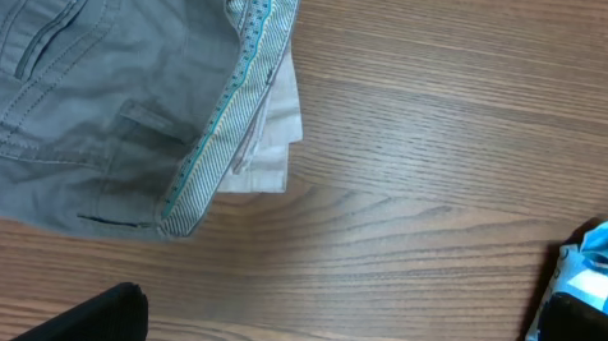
<question>What's the distance between the gripper's fingertips and the grey trousers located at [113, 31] in inches?</question>
<answer>Something like 10.1 inches.</answer>
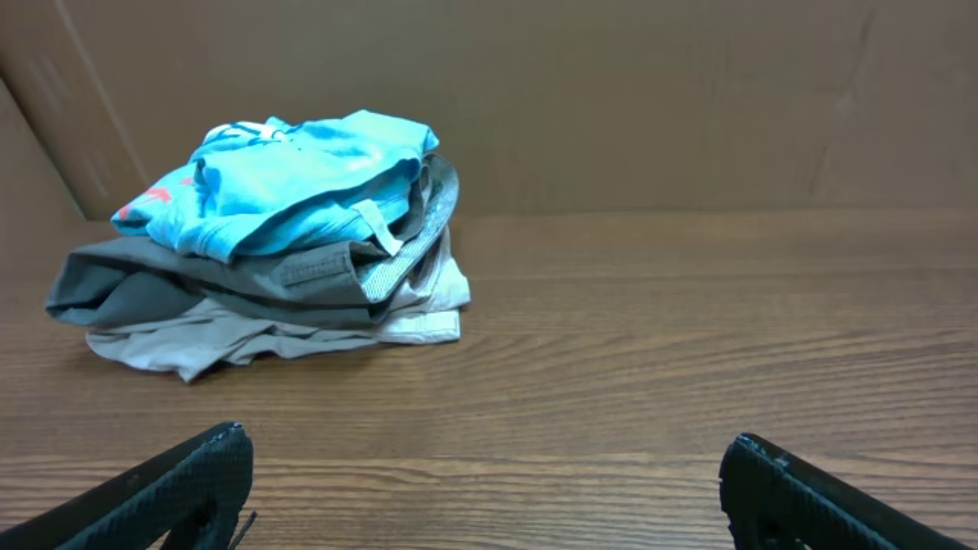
<question>What's the distance between the gripper's fingertips and the light blue T-shirt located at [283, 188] in inches?</question>
<answer>Something like 11.7 inches.</answer>
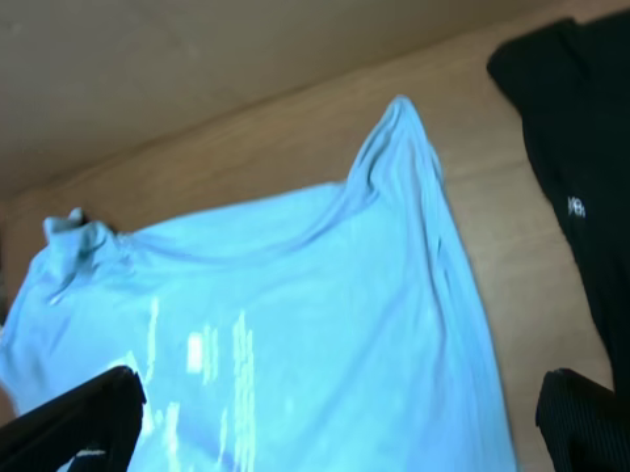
<question>What's the distance between the gripper's fingertips and the light blue T-shirt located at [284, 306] in inches?</question>
<answer>Something like 15.9 inches.</answer>
